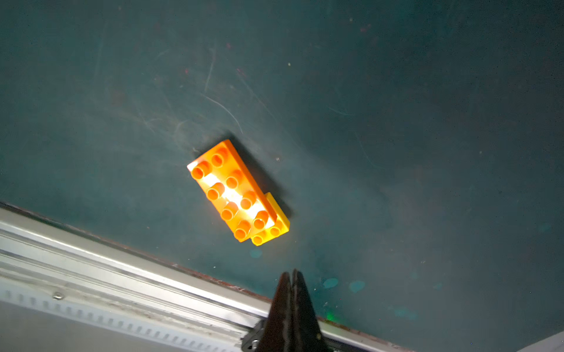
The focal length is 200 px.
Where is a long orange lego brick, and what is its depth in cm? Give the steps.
Position in the image: (251, 213)
Edge pixels: (207, 151), (270, 240)
Apparent size = √((270 - 207)² + (240 - 151)²) = 109 px
Physical size ≈ 7.6 cm
Distance = focal length × physical size / apparent size = 200 × 7.6 / 109 = 13.9 cm
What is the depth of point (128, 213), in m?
0.167
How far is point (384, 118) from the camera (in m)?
0.131
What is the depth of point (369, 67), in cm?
11.7
